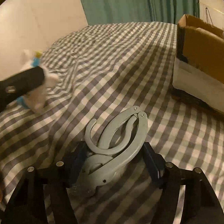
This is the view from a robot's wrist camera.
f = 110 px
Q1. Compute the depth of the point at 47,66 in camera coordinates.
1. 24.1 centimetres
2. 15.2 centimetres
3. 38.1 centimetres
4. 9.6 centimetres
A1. 1. 24.1 centimetres

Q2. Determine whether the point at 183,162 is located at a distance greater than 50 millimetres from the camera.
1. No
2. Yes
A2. 2. Yes

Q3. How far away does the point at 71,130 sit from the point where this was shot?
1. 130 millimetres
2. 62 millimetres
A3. 1. 130 millimetres

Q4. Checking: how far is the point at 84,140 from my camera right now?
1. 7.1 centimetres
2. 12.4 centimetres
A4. 2. 12.4 centimetres

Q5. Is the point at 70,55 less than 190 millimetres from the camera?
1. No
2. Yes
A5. 1. No

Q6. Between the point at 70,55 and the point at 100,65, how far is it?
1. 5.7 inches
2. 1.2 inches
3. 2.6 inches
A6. 1. 5.7 inches

